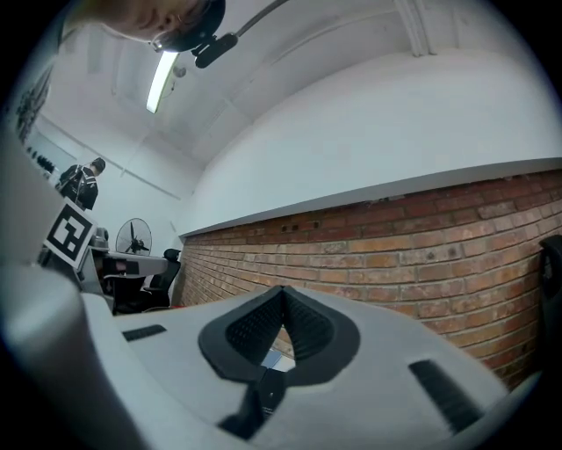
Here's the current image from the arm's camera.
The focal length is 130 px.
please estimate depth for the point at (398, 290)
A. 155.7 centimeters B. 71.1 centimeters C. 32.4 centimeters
C.
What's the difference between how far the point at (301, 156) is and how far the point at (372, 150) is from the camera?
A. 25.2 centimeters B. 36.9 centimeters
A.
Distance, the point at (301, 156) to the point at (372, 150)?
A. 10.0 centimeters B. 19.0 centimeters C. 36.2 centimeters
C.
